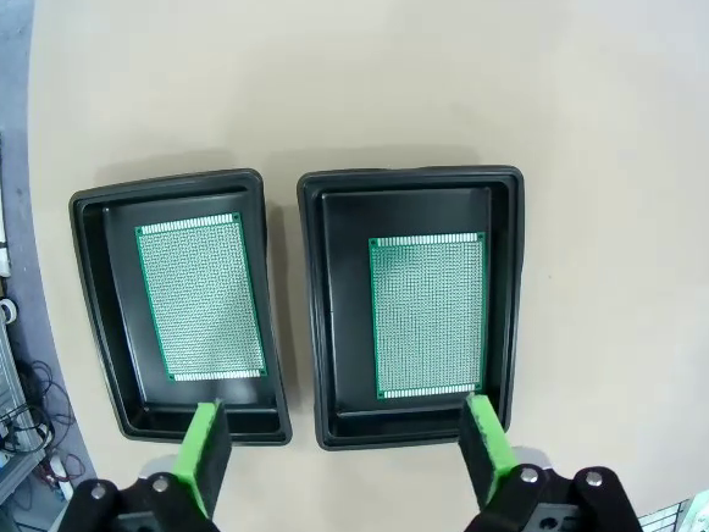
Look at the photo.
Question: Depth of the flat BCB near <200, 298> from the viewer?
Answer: 30 cm

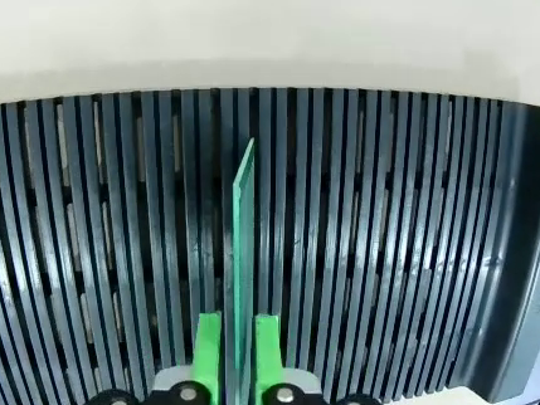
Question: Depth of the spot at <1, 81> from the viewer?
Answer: 17 cm

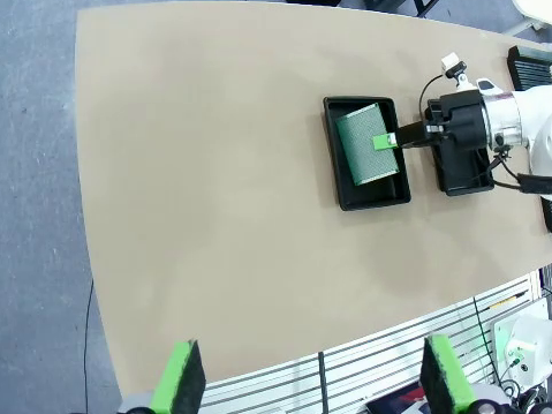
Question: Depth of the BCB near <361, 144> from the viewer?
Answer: 66 cm

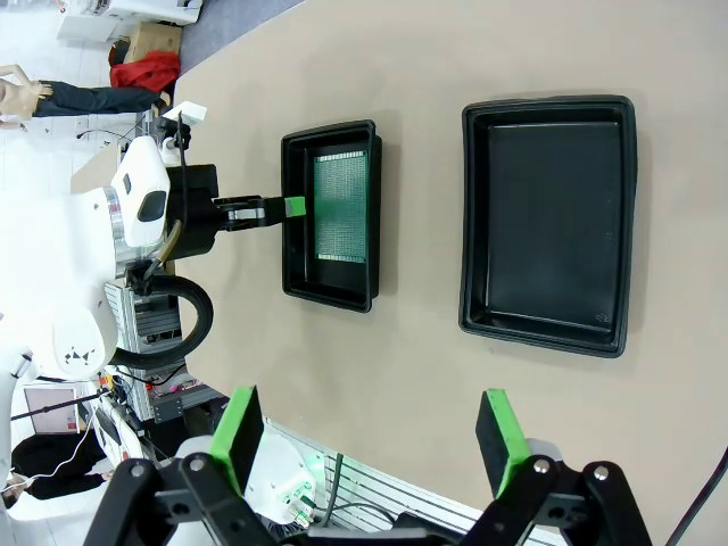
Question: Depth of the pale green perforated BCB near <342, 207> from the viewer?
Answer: 44 cm

